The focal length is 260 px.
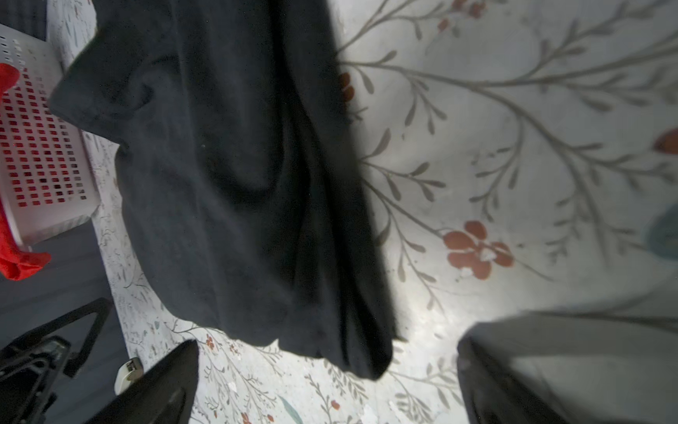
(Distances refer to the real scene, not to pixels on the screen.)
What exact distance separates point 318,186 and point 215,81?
60 millimetres

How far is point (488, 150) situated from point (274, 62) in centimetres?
8.5

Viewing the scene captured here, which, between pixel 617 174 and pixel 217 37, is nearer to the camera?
pixel 617 174

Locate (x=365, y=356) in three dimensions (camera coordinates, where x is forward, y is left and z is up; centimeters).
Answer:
(11.0, -1.0, -5.6)

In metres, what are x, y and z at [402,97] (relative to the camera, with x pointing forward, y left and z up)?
(0.092, -0.022, 0.038)

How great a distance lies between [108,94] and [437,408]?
24.2cm

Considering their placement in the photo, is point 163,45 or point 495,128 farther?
point 163,45

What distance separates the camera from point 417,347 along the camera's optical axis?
0.355ft

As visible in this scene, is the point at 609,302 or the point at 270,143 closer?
the point at 609,302

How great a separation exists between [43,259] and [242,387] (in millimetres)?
443

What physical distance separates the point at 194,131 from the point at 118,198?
1.159ft

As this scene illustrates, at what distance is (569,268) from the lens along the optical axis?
0.241 ft

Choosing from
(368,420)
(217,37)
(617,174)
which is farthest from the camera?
(368,420)

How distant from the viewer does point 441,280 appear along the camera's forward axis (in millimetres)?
96

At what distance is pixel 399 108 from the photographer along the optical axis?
0.305 ft

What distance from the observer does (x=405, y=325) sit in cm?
11.0

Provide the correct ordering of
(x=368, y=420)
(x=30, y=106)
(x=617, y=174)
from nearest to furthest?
(x=617, y=174), (x=368, y=420), (x=30, y=106)

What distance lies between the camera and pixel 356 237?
0.361 feet

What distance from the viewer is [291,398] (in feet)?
0.577

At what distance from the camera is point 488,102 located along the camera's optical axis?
7.7 cm

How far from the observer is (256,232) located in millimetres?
109

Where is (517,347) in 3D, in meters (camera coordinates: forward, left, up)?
(0.085, -0.056, -0.040)

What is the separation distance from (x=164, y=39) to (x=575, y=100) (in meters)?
0.184
